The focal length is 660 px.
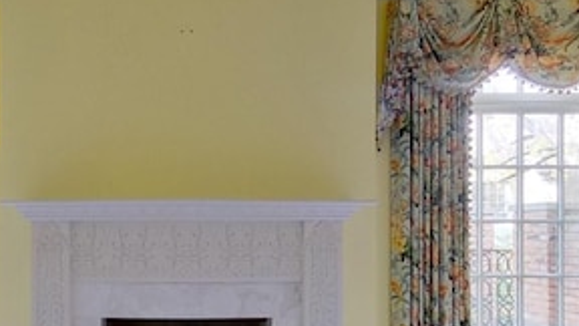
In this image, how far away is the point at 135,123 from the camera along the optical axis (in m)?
3.33

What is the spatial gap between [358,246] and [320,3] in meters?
1.28

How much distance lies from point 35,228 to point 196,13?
1377mm

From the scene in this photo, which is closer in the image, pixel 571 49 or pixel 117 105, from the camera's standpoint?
pixel 117 105

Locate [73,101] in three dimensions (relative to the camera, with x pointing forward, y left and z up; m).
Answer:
(3.27, 1.11, 0.32)

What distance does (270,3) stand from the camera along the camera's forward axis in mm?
3508

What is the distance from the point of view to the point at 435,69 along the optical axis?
383 cm

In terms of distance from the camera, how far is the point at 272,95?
3.47 metres

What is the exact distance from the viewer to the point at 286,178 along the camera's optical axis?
11.2 feet

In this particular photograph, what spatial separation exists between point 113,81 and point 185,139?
1.57 feet

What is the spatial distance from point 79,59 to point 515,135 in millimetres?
2606

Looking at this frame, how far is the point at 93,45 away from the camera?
3.32m

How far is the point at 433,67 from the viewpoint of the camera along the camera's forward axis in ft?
12.6

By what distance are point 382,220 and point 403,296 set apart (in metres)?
0.44

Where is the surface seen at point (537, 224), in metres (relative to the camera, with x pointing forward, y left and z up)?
(4.23, -1.45, -0.38)

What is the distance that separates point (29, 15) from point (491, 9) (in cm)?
248

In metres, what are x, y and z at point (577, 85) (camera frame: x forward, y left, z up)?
(4.11, -1.59, 0.42)

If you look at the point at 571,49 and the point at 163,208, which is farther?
the point at 571,49

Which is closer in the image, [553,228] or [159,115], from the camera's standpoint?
[159,115]

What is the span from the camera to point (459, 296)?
3.80 meters

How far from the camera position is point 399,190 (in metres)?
3.82
